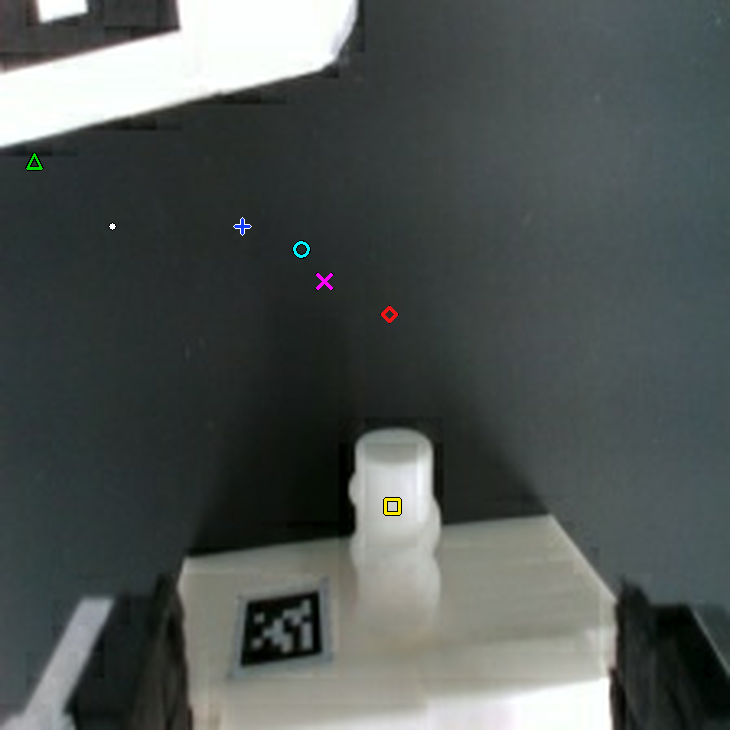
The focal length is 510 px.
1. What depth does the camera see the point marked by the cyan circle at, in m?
0.158
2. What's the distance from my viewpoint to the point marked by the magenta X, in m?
0.160
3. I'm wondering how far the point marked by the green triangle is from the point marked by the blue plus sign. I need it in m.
0.058
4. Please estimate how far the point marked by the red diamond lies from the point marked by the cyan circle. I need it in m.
0.030
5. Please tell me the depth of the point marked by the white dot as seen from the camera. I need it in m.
0.150
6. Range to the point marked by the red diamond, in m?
0.164
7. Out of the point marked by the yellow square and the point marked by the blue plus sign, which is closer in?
point marked by the yellow square
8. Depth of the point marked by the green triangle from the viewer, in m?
0.145
